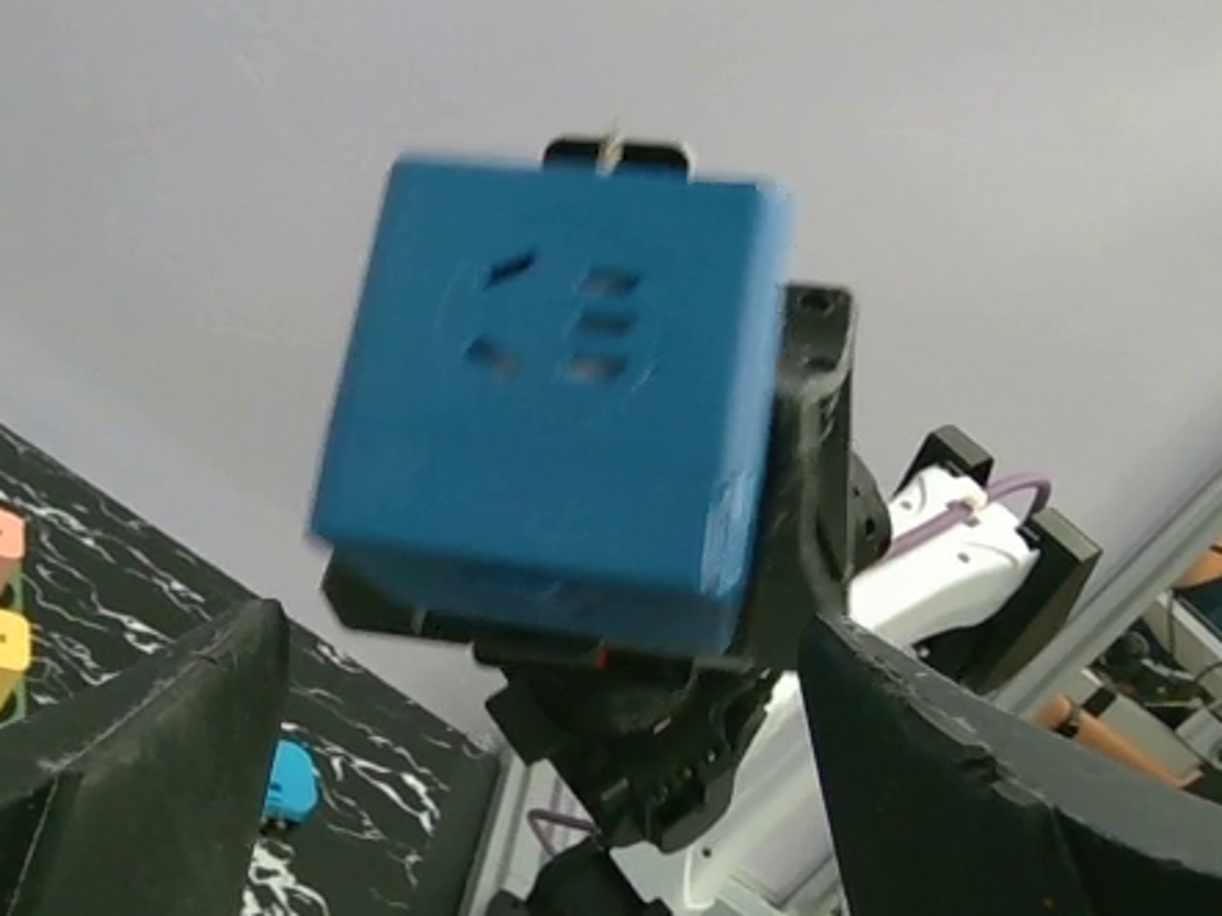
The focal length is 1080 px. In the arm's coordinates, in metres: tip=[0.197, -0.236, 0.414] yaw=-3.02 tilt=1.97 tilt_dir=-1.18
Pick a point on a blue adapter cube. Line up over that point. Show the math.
Blue adapter cube: pixel (544, 456)
Where the gripper would land: (544, 640)
Offset right in the picture ≈ -0.014 m
Offset up in the picture ≈ 0.001 m
Picture right, in the arm's axes = (cos(yaw), sin(yaw)) = (cos(-3.02), sin(-3.02)) = (-0.993, -0.121)
Picture up, in the arm's axes = (-sin(yaw), cos(yaw)) = (0.121, -0.993)
Move = offset right × picture right + offset up × picture up = -0.014 × (-0.993, -0.121) + 0.001 × (0.121, -0.993) = (0.014, 0.001) m
Goal = tip + move = (0.197, -0.236) + (0.014, 0.001) = (0.211, -0.235) m
Length of the move = √(0.014² + 0.001²) = 0.014 m
Already lined up (within 0.02 m)? 0.014 < 0.02, so yes
